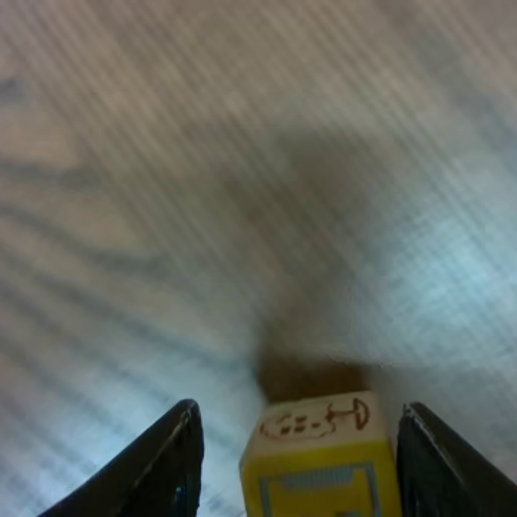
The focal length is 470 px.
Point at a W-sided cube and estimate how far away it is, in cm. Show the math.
Position in the image: (319, 457)
Edges: (244, 454), (392, 454)
Apparent size = 392 - 244 = 148 px
True size ≈ 2.8 cm
Depth = focal length * true size / apparent size = 470 * 2.8 / 148 = 8.9 cm
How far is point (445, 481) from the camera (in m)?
0.07
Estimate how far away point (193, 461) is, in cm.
8.9
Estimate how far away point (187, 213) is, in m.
0.12
